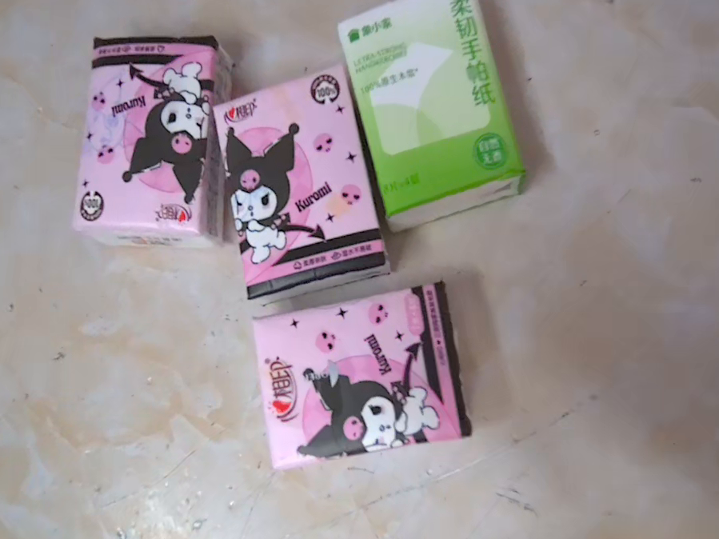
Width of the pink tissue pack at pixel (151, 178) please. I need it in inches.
2.2
